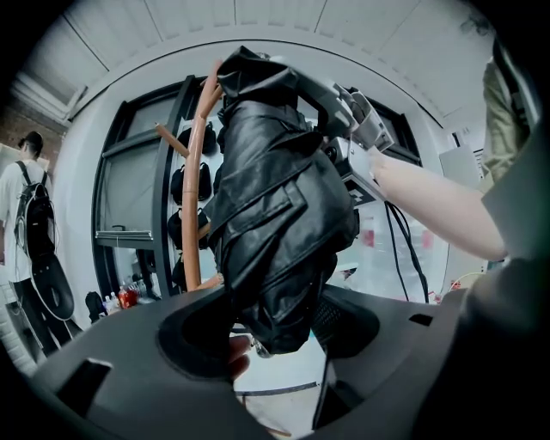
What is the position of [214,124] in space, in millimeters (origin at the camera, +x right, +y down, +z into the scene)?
(-464, -753, 828)

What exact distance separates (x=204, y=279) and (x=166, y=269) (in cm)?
26.9

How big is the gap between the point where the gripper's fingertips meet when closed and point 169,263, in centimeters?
99.3

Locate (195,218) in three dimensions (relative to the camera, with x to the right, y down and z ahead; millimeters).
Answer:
(-155, -2, 234)

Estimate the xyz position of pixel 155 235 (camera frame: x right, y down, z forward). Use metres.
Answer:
(-0.767, 0.098, 0.664)

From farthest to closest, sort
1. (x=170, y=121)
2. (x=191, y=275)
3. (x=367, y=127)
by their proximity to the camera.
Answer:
(x=170, y=121) → (x=191, y=275) → (x=367, y=127)

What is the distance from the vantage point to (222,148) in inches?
31.28

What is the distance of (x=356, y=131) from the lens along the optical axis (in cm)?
10.2

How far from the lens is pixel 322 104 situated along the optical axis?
100 mm

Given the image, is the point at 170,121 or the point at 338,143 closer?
the point at 338,143

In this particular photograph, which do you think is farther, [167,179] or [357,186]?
[167,179]

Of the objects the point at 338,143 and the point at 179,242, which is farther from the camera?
the point at 179,242

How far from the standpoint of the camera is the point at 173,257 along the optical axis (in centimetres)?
76.4

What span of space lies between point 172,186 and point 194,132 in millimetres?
654

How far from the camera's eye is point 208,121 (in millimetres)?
820

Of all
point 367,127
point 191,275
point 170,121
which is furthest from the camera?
point 170,121

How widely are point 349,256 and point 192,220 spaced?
3.413ft

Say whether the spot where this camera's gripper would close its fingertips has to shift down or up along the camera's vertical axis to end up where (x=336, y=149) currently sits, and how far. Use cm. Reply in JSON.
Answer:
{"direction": "up", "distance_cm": 11.9}

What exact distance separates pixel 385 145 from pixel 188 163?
345mm

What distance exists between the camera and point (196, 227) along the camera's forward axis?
236 millimetres

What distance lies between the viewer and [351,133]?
0.105 meters

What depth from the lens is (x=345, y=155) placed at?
100 millimetres

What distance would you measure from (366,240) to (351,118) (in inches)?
16.83

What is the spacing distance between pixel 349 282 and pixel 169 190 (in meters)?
1.167

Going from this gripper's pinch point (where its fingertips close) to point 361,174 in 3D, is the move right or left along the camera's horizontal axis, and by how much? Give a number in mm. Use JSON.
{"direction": "right", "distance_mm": 69}

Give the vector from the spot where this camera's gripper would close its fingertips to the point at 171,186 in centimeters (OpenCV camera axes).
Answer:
(-66.1, -27.0, 57.9)

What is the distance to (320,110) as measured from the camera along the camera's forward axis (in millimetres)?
109
